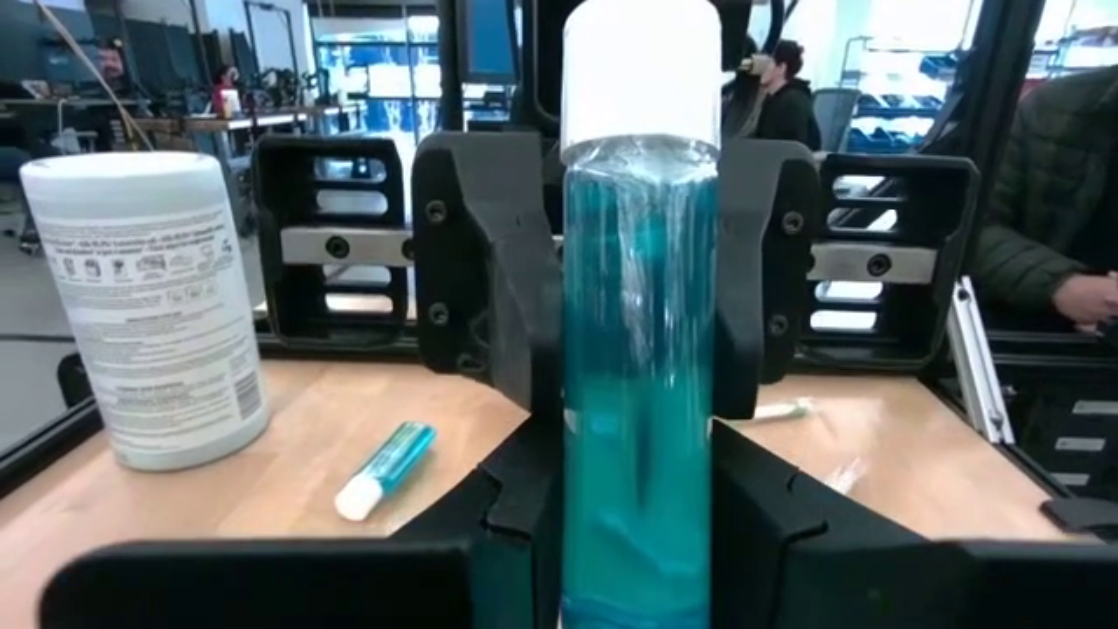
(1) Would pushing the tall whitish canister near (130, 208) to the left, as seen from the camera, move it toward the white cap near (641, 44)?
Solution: no
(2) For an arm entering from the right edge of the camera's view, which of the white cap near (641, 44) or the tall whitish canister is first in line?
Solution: the white cap
